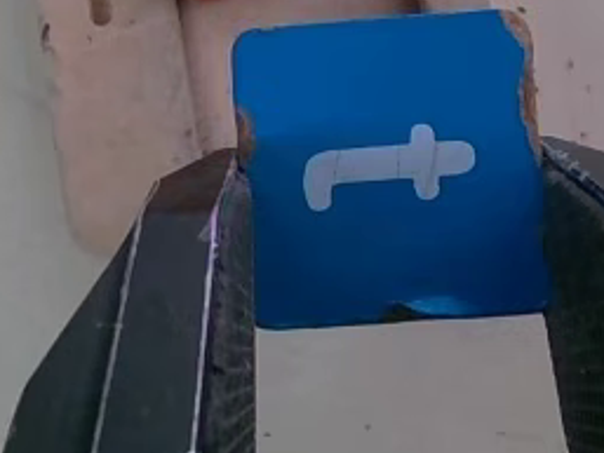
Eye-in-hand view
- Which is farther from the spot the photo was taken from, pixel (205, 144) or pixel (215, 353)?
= pixel (205, 144)
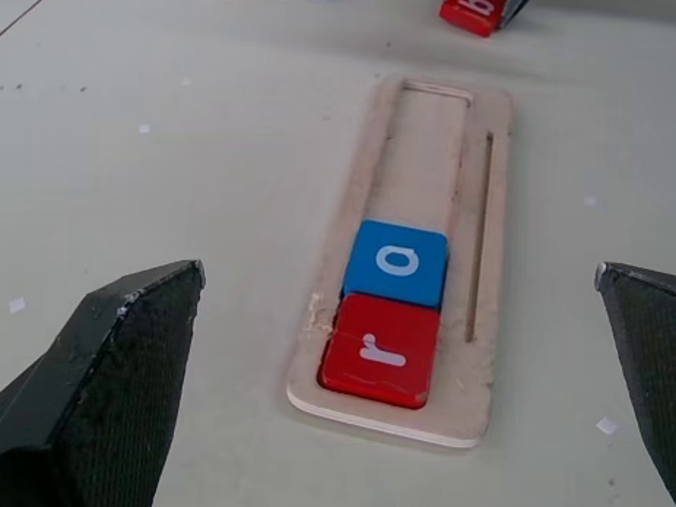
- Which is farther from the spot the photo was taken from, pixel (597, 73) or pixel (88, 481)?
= pixel (597, 73)
